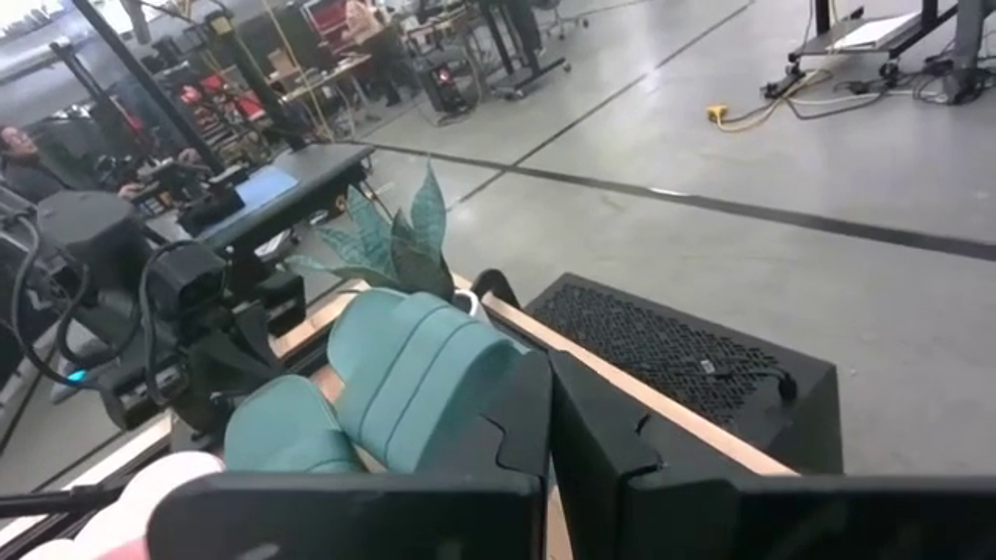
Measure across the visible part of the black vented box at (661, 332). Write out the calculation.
Actual size ≈ 59.4 cm
Edges: (561, 277), (840, 431)
Size in the image = √((840 − 561)² + (431 − 277)²) = 319 px
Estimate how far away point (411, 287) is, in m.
0.543
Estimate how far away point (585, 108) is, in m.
3.723
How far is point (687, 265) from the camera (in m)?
1.937
